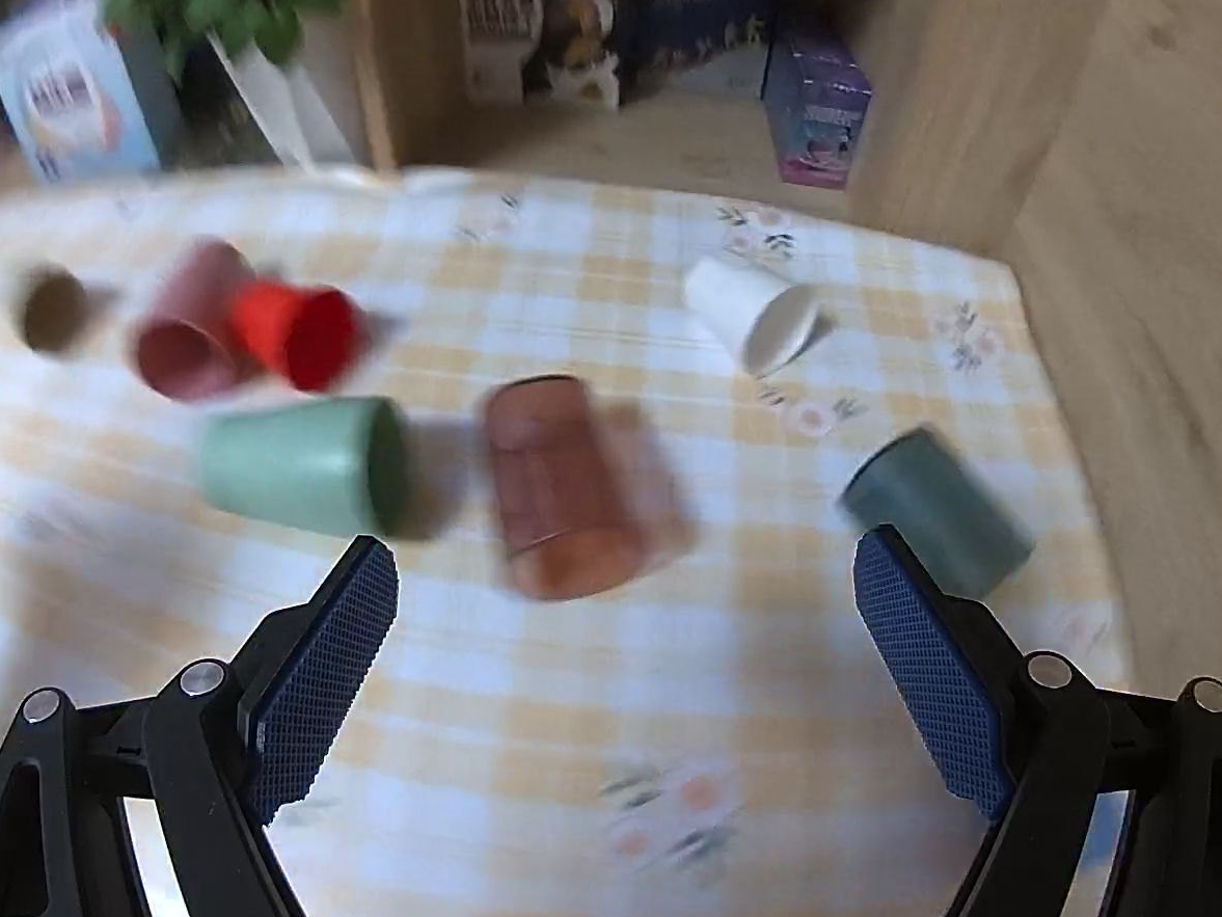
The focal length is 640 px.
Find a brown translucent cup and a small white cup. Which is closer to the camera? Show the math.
Brown translucent cup: pixel (540, 481), depth ≈ 27.4 cm
Small white cup: pixel (760, 317), depth ≈ 36.2 cm
Compare the depths: 27.4 < 36.2
Answer: brown translucent cup
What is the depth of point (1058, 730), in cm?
5.7
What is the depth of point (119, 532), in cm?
29.4
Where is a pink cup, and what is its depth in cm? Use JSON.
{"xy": [189, 354], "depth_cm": 36.4}
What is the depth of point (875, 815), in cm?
23.1
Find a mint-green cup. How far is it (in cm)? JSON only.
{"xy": [321, 466], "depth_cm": 26.6}
